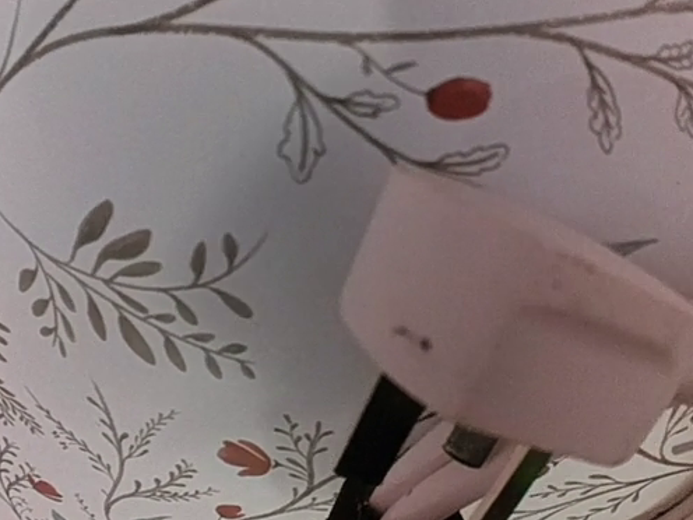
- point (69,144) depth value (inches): 2.5
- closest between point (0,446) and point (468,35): point (468,35)
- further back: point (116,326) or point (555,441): point (116,326)
